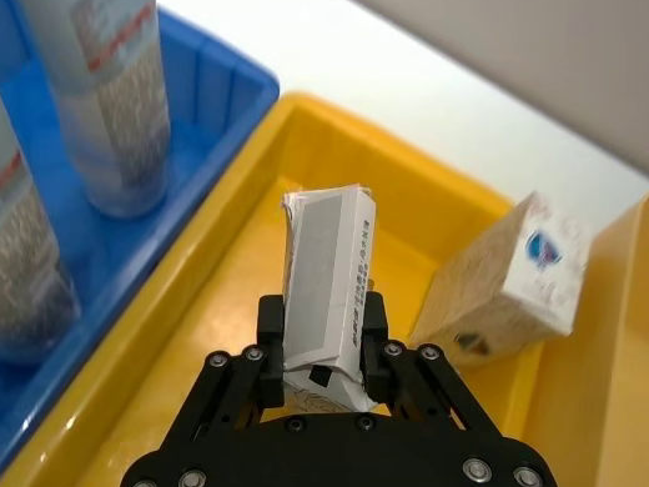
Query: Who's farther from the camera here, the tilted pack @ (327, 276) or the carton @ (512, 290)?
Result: the carton
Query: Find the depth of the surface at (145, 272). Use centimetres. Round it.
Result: 20 cm
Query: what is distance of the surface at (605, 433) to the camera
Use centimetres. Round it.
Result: 18 cm
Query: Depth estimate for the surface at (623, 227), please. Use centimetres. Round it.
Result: 24 cm
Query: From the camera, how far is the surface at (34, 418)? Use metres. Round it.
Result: 0.16 m
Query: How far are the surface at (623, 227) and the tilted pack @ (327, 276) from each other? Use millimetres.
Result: 158 mm
